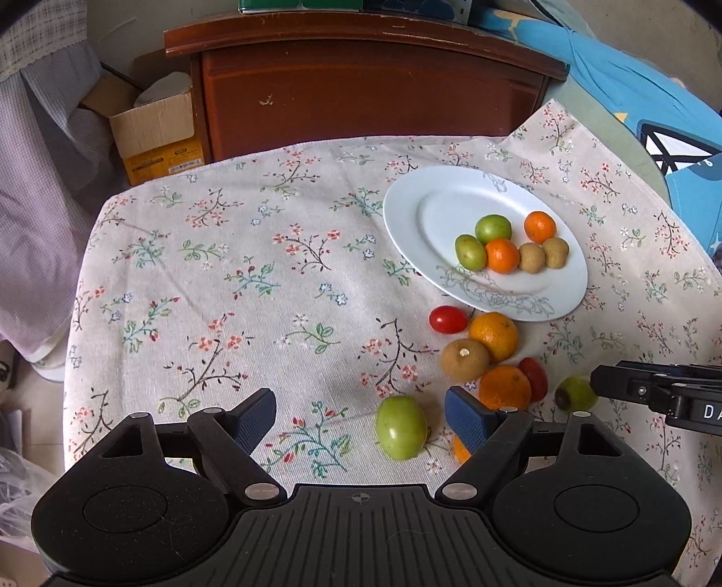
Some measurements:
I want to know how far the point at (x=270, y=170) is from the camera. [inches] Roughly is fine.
13 inches or so.
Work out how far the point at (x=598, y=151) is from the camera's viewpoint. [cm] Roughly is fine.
It's 31 centimeters away.
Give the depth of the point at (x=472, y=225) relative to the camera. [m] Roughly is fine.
Looks like 0.30 meters.
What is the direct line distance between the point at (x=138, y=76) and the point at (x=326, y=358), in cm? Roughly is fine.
It comes to 71 centimeters.
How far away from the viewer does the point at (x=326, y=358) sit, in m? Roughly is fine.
Close to 0.21 meters.
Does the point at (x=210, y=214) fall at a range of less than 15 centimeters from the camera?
no
